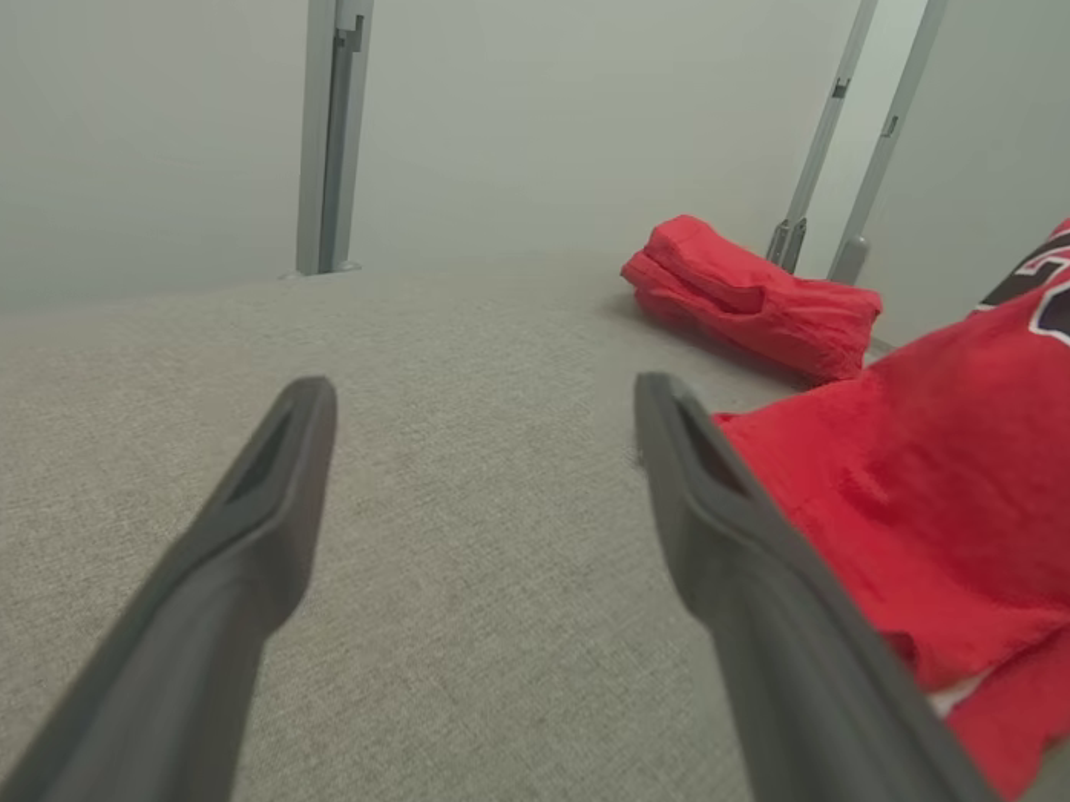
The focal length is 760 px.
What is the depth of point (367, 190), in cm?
84.1
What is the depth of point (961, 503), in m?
0.261
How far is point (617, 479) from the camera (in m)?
0.317
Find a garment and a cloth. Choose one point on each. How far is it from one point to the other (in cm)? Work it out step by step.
Garment: pixel (1030, 480), depth ≈ 25.2 cm
Cloth: pixel (712, 289), depth ≈ 45.8 cm
Gap in the image plane ≈ 8.2 cm
Depth gap = 45.8 − 25.2 = 20.6 cm
Distance = √(gap in the image plane² + depth gap²) = √(8.2² + 20.6²) = 22.2 cm
